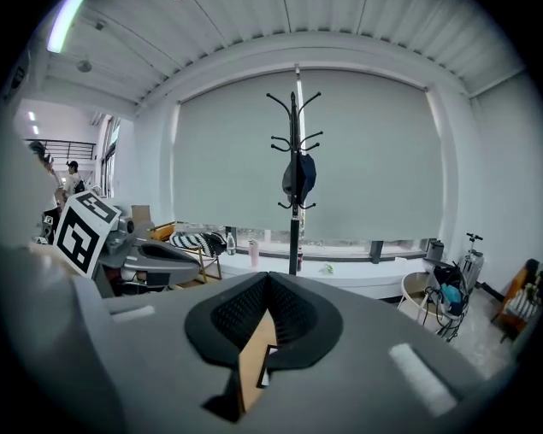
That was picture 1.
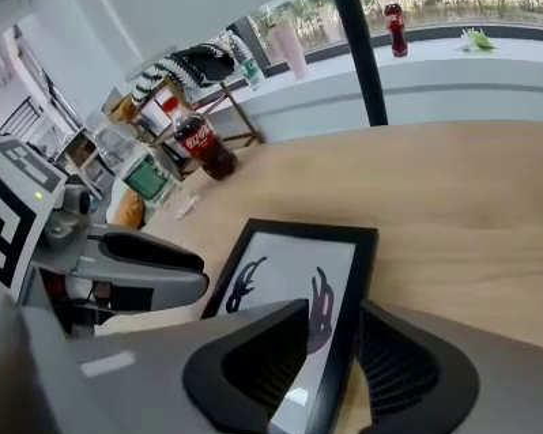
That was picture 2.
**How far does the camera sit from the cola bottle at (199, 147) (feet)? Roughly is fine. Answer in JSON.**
{"estimate_ft": 1}

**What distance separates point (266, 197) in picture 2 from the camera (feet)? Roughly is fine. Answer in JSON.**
{"estimate_ft": 1}

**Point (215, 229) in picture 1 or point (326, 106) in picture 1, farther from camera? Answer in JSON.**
{"estimate": "point (215, 229) in picture 1"}

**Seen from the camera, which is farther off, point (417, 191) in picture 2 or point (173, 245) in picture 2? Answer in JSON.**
{"estimate": "point (173, 245) in picture 2"}

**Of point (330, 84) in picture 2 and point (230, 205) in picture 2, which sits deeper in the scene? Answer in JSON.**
{"estimate": "point (330, 84) in picture 2"}

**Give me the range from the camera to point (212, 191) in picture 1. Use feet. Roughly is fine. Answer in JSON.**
{"estimate_ft": 5}

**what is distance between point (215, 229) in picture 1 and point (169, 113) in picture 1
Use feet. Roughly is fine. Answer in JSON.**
{"estimate_ft": 6}

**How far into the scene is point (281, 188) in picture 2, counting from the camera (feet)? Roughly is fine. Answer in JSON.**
{"estimate_ft": 1}

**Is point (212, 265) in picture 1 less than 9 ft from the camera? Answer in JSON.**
{"estimate": true}

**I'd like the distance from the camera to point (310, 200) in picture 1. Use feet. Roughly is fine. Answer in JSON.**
{"estimate_ft": 4}

